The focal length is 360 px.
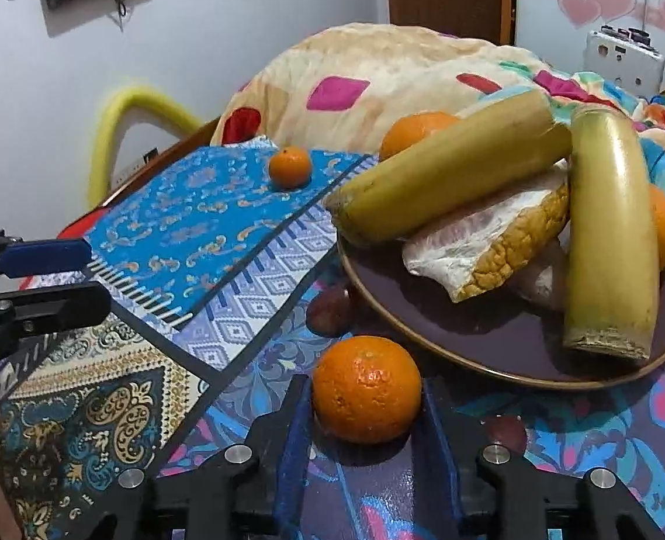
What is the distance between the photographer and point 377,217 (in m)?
0.15

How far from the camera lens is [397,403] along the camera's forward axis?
4.01 inches

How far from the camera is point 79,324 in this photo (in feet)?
0.40

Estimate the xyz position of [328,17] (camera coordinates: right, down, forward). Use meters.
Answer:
(-0.058, -1.537, 1.805)

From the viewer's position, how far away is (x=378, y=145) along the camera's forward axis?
451mm

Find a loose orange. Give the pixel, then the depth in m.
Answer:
(368, 388), 0.103 m

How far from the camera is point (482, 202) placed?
139 mm

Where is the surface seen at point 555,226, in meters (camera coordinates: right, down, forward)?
(0.089, -0.019, 0.125)

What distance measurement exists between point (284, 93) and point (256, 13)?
3.925 ft

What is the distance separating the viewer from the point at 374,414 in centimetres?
10.1

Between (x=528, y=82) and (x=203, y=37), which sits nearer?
(x=528, y=82)

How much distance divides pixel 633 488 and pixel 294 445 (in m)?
0.12

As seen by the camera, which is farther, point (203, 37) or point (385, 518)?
point (203, 37)

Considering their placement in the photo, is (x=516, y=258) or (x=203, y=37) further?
(x=203, y=37)

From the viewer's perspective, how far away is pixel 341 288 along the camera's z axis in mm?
159

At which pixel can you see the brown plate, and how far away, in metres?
[491, 345], 0.125 metres

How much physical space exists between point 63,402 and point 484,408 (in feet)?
0.66

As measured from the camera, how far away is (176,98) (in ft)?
3.94

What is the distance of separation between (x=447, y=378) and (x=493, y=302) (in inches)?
1.72
